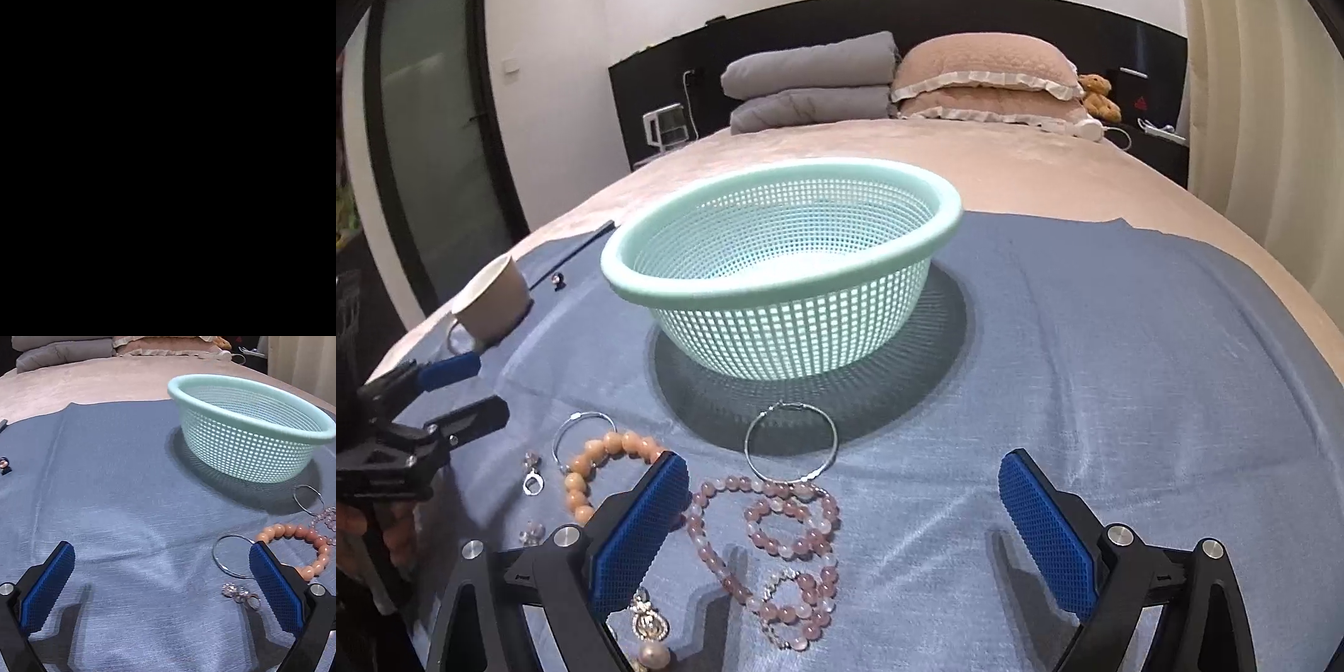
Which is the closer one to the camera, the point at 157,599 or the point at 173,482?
the point at 157,599

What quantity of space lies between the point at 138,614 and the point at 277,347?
5.844 feet

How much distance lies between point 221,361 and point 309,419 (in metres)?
0.986

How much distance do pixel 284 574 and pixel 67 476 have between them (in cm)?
20.8

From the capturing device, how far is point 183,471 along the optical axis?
22.6 cm

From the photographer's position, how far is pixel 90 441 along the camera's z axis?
259 millimetres

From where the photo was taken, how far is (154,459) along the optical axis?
9.42 inches

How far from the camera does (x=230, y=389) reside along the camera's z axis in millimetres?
290

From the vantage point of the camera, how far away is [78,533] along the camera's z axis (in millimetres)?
163

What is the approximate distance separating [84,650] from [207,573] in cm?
9.4

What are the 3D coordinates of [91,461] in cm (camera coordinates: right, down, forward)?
(-8.4, -4.6, 22.9)

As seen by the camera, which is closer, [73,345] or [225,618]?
[225,618]

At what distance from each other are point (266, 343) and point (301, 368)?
0.485 meters

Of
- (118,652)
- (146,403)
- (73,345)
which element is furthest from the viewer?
(73,345)

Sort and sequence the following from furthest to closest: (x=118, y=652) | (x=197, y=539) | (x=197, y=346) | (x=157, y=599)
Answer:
(x=197, y=346) → (x=197, y=539) → (x=157, y=599) → (x=118, y=652)

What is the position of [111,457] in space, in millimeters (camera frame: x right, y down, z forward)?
(-63, -51, 236)

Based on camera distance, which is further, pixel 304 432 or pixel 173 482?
pixel 173 482

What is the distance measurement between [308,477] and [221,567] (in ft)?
0.590

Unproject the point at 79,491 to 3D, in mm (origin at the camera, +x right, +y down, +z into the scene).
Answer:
(-83, -11, 196)

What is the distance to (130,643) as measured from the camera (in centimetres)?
10.9

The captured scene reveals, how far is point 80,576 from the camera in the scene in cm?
13.7

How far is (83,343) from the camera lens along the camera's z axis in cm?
91.0

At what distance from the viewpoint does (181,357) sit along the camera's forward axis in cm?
99.4
